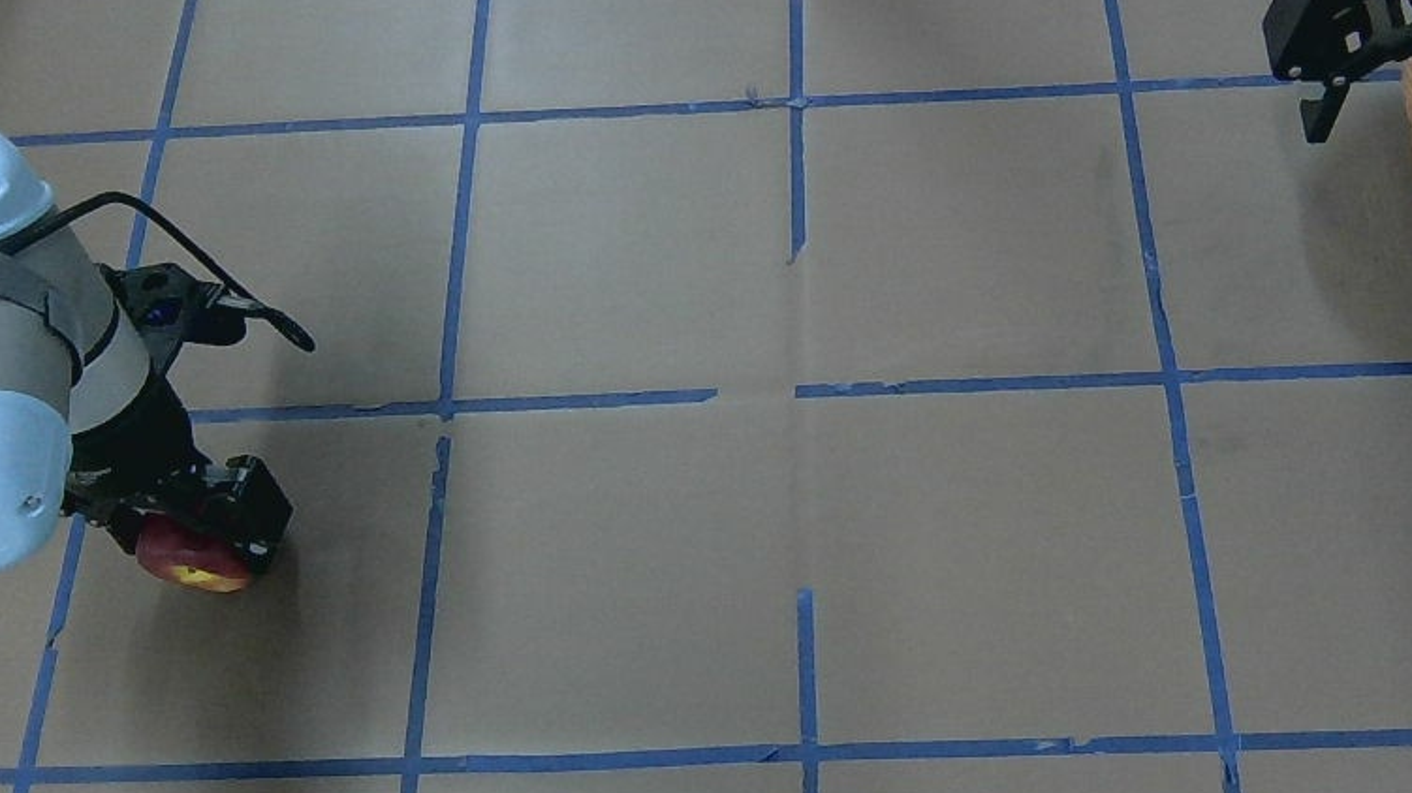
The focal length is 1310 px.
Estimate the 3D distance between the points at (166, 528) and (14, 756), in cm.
17.5
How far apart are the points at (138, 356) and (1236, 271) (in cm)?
68.8
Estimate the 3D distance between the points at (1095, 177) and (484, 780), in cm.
58.2
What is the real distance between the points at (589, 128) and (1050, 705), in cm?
53.0
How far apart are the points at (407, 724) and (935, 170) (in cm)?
52.2
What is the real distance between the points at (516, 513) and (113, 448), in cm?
25.3
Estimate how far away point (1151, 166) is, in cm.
94.2
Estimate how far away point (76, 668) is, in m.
0.83
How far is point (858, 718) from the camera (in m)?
0.79
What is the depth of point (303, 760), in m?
0.80
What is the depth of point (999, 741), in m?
0.78
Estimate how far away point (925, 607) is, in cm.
81.8
